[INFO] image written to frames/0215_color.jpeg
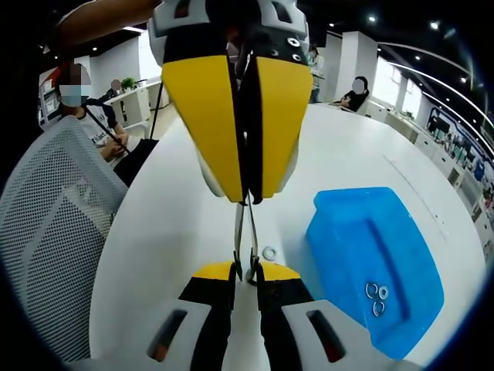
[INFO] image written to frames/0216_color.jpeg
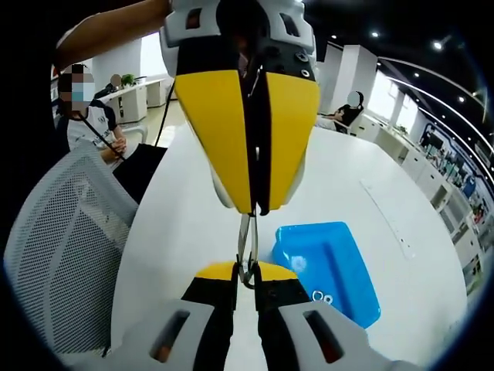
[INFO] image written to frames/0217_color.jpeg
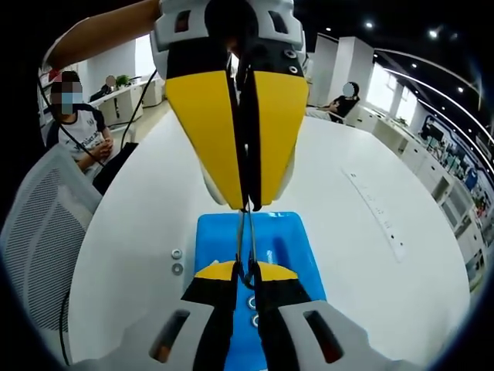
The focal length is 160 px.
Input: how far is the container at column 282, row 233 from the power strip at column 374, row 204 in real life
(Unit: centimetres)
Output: 27.2 cm
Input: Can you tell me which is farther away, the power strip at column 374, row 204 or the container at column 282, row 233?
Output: the power strip
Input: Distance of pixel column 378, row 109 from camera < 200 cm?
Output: no
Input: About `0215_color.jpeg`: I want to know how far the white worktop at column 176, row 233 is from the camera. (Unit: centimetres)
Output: 15.6 cm
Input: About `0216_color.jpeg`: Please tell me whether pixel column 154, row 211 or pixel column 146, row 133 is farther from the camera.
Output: pixel column 146, row 133
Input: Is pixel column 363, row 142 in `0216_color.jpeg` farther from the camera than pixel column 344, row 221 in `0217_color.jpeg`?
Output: yes
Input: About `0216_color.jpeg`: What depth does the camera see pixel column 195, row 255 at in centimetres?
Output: 21.2 cm
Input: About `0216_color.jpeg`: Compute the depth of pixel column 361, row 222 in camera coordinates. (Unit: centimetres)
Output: 30.1 cm
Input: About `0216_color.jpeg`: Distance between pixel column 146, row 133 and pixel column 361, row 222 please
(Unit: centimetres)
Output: 118.5 cm
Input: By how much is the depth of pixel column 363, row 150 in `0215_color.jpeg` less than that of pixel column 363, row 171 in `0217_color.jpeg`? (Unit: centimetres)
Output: 7.2 cm
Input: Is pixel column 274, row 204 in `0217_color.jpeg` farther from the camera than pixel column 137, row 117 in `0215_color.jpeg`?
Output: no
